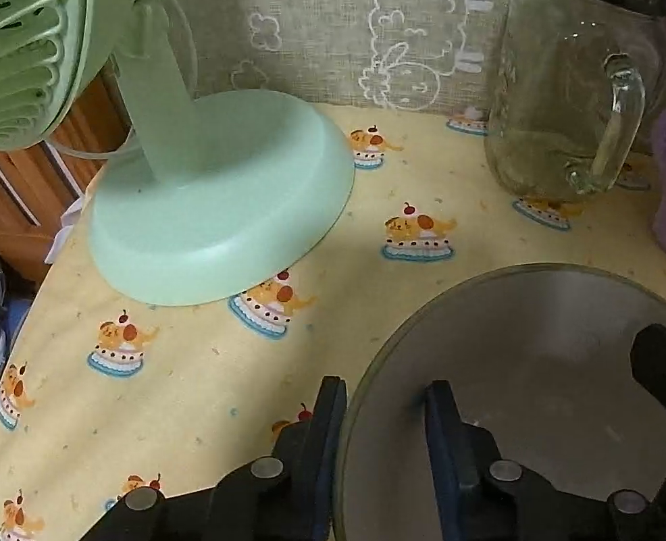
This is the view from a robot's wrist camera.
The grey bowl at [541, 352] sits 5 in from the camera.
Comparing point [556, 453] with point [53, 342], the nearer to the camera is point [556, 453].
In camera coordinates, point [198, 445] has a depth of 6 in.
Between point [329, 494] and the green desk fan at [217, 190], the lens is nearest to point [329, 494].
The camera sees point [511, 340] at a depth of 5 in.
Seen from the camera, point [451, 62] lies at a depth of 10 in.
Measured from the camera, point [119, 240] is 8 in away.
